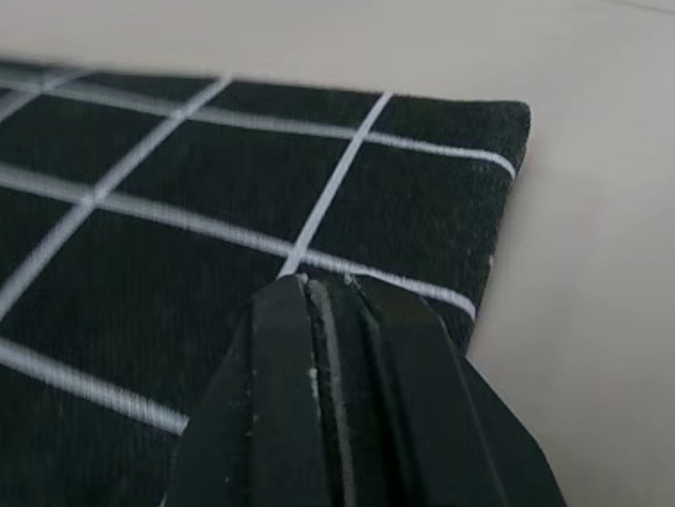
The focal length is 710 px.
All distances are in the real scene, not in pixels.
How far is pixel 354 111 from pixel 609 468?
88 millimetres

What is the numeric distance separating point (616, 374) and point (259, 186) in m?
0.072

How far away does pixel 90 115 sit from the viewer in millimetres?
164

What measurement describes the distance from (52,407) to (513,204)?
96mm

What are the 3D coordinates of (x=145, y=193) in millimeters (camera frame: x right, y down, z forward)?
(-39, -12, 142)

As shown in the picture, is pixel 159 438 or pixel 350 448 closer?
pixel 350 448

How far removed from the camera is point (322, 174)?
0.145 meters

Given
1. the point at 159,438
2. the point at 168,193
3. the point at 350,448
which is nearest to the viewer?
the point at 350,448

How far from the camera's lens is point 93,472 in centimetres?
9.6

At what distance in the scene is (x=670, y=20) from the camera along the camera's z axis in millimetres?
202

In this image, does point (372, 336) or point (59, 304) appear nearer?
point (372, 336)

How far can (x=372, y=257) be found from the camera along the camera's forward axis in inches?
4.95

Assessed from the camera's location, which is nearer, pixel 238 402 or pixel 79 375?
pixel 238 402

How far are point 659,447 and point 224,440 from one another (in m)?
0.075

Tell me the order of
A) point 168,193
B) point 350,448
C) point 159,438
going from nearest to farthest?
1. point 350,448
2. point 159,438
3. point 168,193

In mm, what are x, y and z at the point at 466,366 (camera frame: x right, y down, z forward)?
(13, 12, 75)

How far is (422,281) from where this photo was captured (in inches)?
4.85

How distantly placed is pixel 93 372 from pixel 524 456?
0.070 m

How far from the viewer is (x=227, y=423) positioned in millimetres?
65

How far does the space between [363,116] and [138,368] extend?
0.078m

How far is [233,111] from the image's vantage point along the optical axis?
161 mm

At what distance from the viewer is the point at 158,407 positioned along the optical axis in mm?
104

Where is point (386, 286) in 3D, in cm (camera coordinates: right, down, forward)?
(0.6, 0.4, 8.6)
